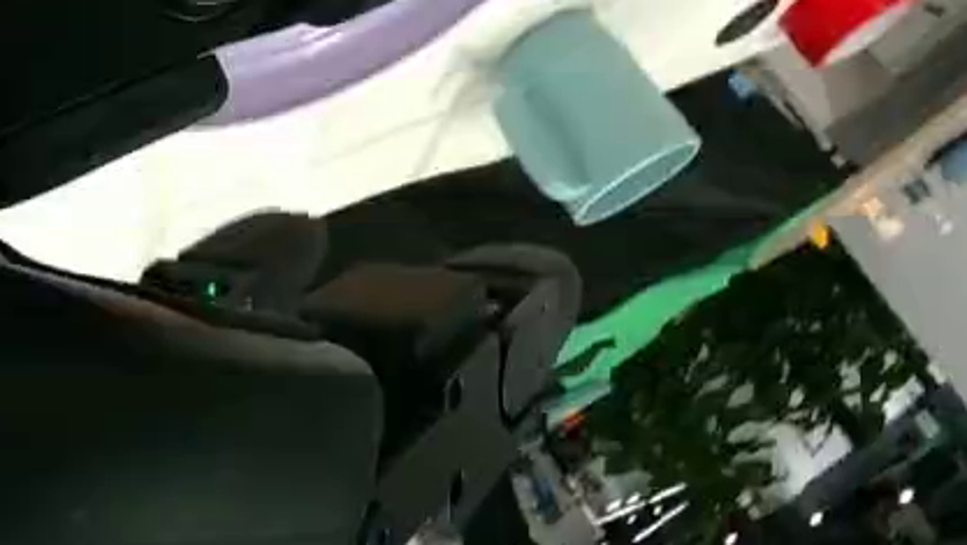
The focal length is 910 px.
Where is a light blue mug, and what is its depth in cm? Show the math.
Location: (594, 131)
Edges: (524, 165), (643, 70)
Span in pixels = √((643 - 524)² + (165 - 70)²) = 152 px
True span ≈ 8.2 cm
Depth = focal length · true span / span in pixels = 910 · 8.2 / 152 = 49.1 cm
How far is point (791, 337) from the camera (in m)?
3.92
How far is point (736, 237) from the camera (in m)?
1.03
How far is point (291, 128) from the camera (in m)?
0.44
